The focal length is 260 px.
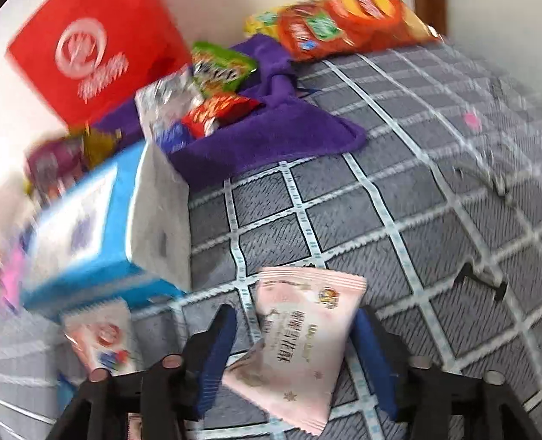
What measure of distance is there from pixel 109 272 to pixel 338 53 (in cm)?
29.1

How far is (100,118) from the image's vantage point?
32.2 cm

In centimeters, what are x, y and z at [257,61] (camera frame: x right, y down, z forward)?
(-1.7, -16.5, 23.8)

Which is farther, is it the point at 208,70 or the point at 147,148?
the point at 208,70

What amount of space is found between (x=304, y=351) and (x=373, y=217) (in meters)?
0.078

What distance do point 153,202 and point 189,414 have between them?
10.1 cm

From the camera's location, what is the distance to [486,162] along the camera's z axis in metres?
0.126

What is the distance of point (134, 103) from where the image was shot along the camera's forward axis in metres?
0.307

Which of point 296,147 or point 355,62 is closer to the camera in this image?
point 296,147

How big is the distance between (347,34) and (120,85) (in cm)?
31.2

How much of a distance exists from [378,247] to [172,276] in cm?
10.5

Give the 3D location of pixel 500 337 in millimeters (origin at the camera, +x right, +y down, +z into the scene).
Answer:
(103, 51, 76)

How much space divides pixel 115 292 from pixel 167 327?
36 mm

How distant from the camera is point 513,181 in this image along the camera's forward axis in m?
0.112

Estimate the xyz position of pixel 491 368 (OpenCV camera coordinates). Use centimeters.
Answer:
(9.5, 6.3, 7.1)

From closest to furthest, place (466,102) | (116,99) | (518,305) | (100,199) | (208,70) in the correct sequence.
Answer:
(518,305)
(100,199)
(466,102)
(208,70)
(116,99)

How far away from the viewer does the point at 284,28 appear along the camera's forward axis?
250 mm

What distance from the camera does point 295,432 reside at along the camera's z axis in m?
0.086

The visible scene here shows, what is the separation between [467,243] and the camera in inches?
4.21

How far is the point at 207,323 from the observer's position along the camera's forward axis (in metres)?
0.129

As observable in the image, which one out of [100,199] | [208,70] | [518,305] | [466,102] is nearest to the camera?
[518,305]

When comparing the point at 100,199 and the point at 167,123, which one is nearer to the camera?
the point at 100,199

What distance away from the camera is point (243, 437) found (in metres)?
0.090
